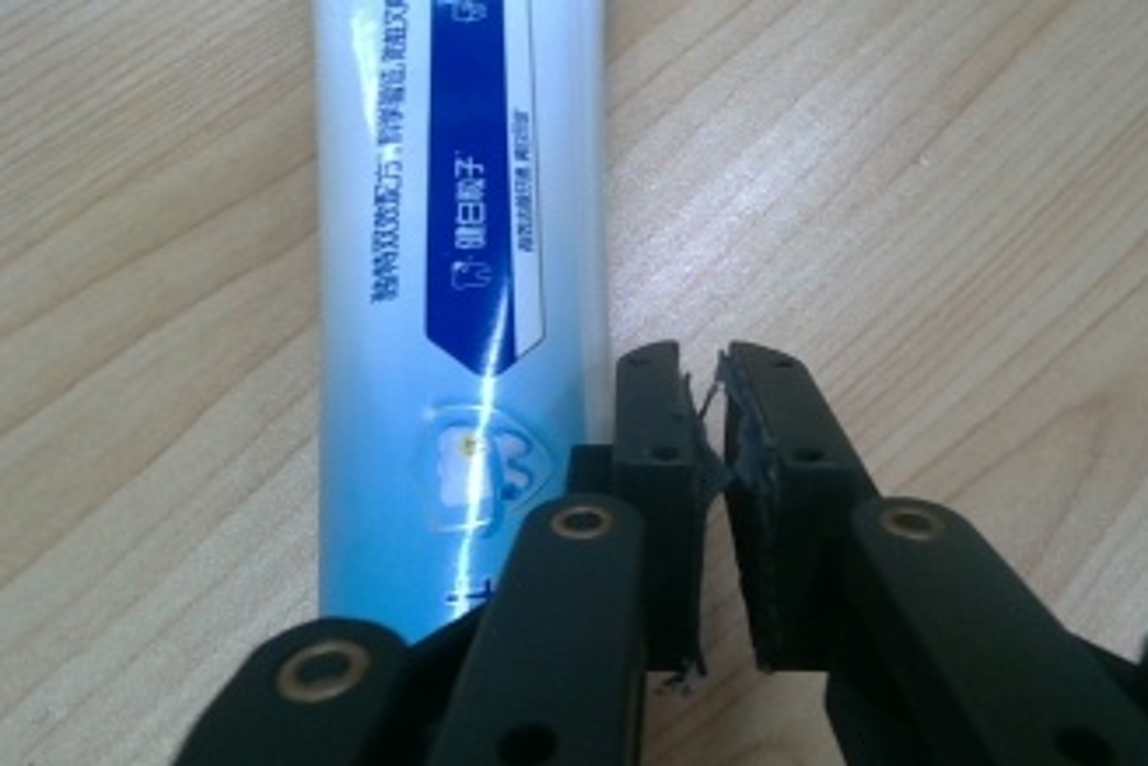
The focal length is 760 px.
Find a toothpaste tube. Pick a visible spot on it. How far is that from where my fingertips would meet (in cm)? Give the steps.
Where the fingertips would meet: at (723, 463), depth ≈ 11.2 cm
Toothpaste tube: at (460, 78), depth ≈ 10.6 cm
Ahead = object depth - fingertip depth = 10.6 - 11.2 = -0.6 cm
Right of the fingertips ≈ -3.7 cm
Down from the fingertips ≈ -5.4 cm
Straight-line distance = √(ahead² + right² + down²) = √((-0.6)² + (-3.7)² + (-5.4)²) = 6.6 cm
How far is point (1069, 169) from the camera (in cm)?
14.4
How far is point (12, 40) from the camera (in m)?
0.135
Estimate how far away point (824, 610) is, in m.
0.081
